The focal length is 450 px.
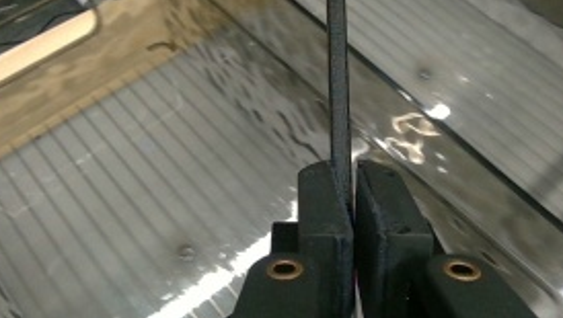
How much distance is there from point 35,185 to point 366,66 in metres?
0.185

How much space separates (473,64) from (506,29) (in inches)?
1.61

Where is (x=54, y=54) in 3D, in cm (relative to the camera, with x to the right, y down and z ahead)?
(-12.4, -5.7, 25.1)

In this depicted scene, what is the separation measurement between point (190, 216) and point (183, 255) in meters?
0.021

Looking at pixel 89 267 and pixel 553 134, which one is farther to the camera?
pixel 553 134

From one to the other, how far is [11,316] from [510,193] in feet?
0.713

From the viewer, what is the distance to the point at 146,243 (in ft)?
0.747

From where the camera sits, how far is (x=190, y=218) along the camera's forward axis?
0.234m

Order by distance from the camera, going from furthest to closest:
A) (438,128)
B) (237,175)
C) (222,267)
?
(237,175) > (222,267) > (438,128)

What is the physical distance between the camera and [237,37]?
209 millimetres

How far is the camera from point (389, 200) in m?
0.086

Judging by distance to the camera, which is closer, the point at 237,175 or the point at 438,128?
the point at 438,128

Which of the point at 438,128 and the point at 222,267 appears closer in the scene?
the point at 438,128

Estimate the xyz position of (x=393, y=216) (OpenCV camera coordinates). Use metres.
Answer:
(0.020, 0.010, 0.080)

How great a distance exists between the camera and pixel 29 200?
0.240 metres

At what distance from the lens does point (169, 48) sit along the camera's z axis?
0.287 m

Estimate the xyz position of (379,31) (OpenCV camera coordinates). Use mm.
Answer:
(65, -84, 295)

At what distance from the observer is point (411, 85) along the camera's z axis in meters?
0.273

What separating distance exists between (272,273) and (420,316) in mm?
26

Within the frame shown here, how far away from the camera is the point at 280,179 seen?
0.798 feet

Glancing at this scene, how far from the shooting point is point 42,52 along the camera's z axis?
0.809ft

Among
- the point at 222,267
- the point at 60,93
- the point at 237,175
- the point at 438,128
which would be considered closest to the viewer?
the point at 438,128

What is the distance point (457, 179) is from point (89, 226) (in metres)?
0.180
